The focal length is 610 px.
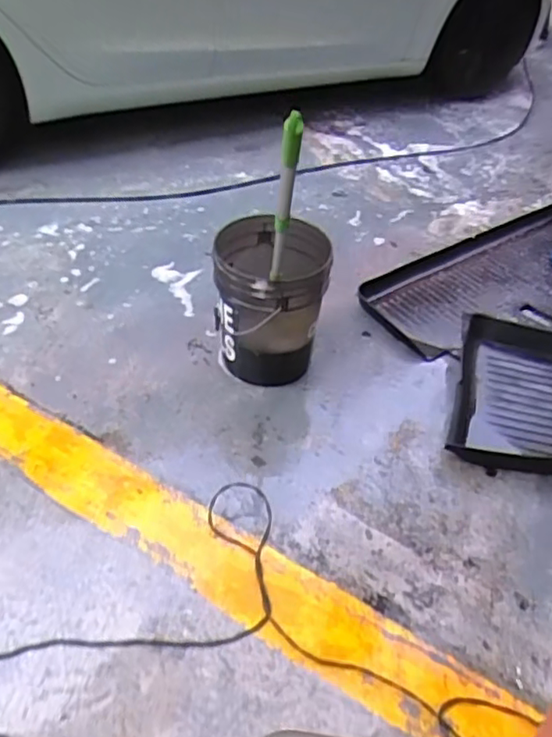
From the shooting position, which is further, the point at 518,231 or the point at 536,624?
the point at 518,231

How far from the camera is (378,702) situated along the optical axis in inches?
46.17

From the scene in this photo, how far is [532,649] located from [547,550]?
26.5cm

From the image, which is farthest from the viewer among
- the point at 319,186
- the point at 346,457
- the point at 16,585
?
the point at 319,186

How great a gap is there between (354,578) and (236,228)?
0.935m

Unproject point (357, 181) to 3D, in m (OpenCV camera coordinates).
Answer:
(0.358, -0.816, 2.669)

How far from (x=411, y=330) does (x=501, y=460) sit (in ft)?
1.886

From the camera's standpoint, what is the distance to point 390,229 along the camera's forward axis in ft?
7.985

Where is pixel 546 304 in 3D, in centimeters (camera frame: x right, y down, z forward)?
(95.3, -22.4, 214.9)

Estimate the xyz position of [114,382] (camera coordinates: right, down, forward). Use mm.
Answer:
(-456, 39, 1727)

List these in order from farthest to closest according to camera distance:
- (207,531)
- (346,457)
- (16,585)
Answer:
(346,457), (207,531), (16,585)

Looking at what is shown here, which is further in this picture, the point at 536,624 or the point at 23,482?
the point at 23,482

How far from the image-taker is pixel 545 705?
1.194 m

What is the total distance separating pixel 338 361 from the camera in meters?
1.866

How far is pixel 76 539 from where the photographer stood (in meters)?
1.361

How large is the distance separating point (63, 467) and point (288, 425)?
0.588 meters

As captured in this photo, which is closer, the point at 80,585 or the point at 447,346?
the point at 80,585

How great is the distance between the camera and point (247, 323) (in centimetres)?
157.7

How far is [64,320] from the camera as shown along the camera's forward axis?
6.301 ft

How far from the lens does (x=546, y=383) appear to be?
1.823 m

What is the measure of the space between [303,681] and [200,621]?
237 millimetres

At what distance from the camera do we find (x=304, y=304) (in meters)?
1.552

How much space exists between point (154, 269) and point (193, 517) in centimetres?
103.1
